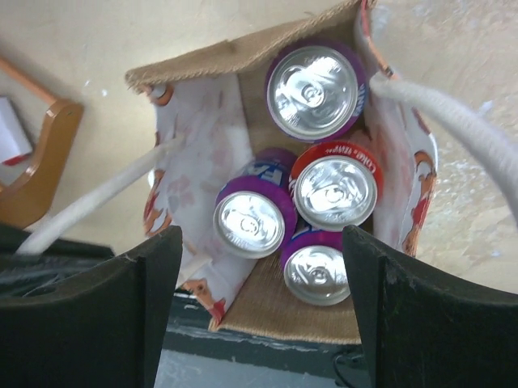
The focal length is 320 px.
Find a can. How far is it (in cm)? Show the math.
Position in the image: (336, 190)
Edge pixels: (293, 198), (381, 171)
Apparent size = √((381 − 293)² + (198 − 171)²) = 92 px
True size ≈ 6.0 cm
Depth = focal length × true size / apparent size = 320 × 6.0 / 92 = 20.9 cm
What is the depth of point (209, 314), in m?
0.442
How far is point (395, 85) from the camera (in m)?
0.142
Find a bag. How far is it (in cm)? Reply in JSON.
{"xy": [190, 65], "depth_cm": 18.1}
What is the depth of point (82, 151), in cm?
38.5
